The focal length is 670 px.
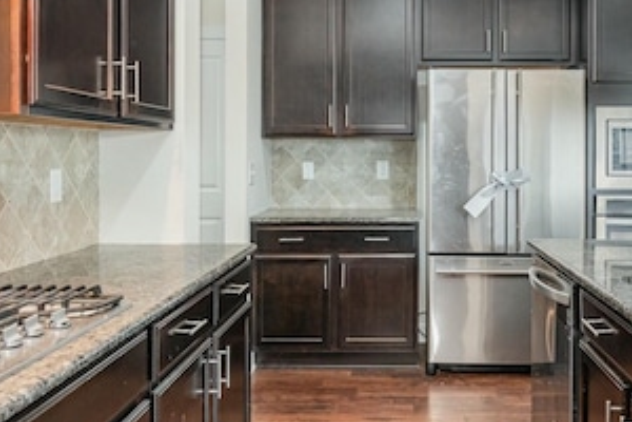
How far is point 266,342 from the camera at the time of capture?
4.16 m

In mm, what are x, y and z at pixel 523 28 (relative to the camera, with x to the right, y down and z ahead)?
(1322, -1162, 4083)

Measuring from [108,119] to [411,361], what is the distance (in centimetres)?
256

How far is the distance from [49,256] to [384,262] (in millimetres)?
2007

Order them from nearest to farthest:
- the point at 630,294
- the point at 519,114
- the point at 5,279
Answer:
the point at 630,294 < the point at 5,279 < the point at 519,114

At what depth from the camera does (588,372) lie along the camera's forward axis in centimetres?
201

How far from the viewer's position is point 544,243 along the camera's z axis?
2.72 meters

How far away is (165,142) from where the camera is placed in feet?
9.38

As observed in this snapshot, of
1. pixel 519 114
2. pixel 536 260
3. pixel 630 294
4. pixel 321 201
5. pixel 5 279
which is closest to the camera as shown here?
pixel 630 294

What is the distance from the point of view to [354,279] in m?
4.07

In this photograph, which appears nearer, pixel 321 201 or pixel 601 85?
pixel 601 85

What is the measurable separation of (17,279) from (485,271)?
2.55m

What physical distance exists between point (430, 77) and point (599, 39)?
1.05 metres

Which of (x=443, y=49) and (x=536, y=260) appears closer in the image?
(x=536, y=260)

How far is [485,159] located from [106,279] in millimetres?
2372

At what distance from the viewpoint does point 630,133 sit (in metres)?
3.75

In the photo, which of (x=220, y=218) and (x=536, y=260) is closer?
(x=536, y=260)

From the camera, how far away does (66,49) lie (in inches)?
75.3

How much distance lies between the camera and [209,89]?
391 centimetres

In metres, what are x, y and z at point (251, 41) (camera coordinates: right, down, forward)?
(-0.36, -1.00, 3.99)

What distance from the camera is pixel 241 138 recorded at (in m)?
3.90

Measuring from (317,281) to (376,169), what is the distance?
95 cm

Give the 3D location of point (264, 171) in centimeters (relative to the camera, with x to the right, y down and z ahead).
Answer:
(-32, -26, 445)
